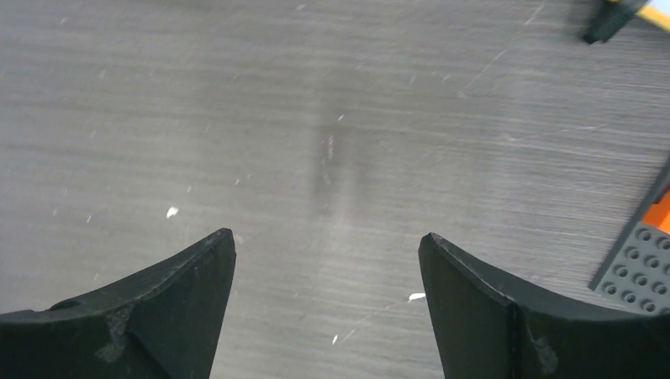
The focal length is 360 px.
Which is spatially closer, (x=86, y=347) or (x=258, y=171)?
(x=86, y=347)

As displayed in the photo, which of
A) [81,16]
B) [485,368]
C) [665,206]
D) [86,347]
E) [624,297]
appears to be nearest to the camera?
[86,347]

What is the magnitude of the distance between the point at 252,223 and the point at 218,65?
0.440 ft

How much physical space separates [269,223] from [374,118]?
0.408ft

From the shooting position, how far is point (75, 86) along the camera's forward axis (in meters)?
0.31

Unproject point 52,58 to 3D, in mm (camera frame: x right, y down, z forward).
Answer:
(-245, -114, 313)

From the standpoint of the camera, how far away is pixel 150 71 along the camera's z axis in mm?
305

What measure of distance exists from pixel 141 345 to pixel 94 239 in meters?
0.31

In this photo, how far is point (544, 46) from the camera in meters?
0.27

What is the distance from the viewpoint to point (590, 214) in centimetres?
28.4

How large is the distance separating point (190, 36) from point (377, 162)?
0.18 meters

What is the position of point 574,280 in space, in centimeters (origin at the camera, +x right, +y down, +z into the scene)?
(19.5, 7.4, 29.3)

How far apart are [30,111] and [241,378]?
12.20 inches

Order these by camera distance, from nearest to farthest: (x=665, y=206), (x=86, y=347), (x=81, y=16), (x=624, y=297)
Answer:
1. (x=86, y=347)
2. (x=665, y=206)
3. (x=624, y=297)
4. (x=81, y=16)

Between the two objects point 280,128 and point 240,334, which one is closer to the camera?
point 280,128

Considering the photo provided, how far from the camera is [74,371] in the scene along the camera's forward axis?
5.9 cm

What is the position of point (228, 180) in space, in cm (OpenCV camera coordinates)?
(-9.2, -0.8, 31.2)

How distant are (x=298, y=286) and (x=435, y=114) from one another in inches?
7.24

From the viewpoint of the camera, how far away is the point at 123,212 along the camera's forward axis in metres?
0.33

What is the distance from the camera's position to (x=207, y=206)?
1.040 ft

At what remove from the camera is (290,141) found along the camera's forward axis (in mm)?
301

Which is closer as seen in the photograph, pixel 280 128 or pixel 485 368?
pixel 485 368

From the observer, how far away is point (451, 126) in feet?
0.94
